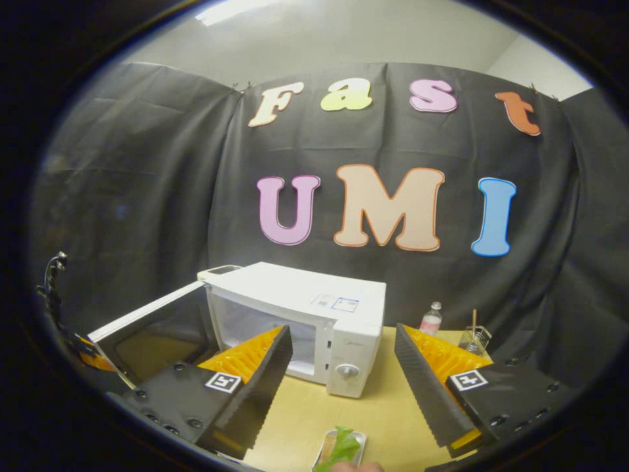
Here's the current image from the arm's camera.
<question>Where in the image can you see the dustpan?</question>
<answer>No dustpan in view</answer>
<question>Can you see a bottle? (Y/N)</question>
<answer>Y</answer>
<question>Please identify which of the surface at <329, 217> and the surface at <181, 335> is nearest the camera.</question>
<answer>surface at <181, 335></answer>
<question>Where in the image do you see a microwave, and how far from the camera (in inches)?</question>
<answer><304, 321>, 14.6 inches</answer>
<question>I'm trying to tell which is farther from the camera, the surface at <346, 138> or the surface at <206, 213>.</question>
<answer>surface at <206, 213></answer>
